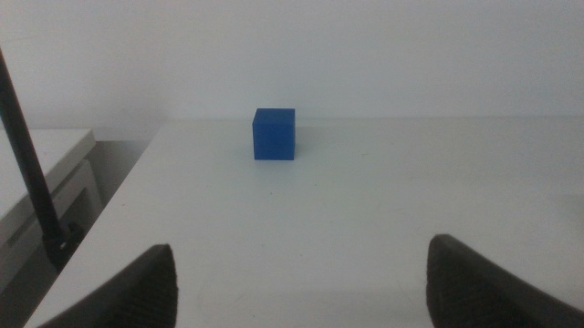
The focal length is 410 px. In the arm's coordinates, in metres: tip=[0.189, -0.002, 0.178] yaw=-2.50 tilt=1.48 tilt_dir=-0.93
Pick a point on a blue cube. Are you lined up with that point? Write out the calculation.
Blue cube: at (273, 134)
Where the gripper would land if it went straight down: below the picture
Gap right in the picture: about -0.028 m
Gap up in the picture: about 0.383 m
Picture right, in the arm's axes = (cos(yaw), sin(yaw)) = (cos(-2.50), sin(-2.50)) = (-0.801, -0.598)
Picture up, in the arm's axes = (-sin(yaw), cos(yaw)) = (0.598, -0.801)
Move = gap right * picture right + gap up * picture up = -0.028 * (-0.801, -0.598) + 0.383 * (0.598, -0.801) = (0.251, -0.290) m
Goal = tip + move = (0.189, -0.002) + (0.251, -0.290) = (0.440, -0.292) m
Distance to move = sqrt(0.251^2 + (-0.290)^2) = 0.384 m
Lined up (within 0.02 m)? 0.384 >= 0.02, so no
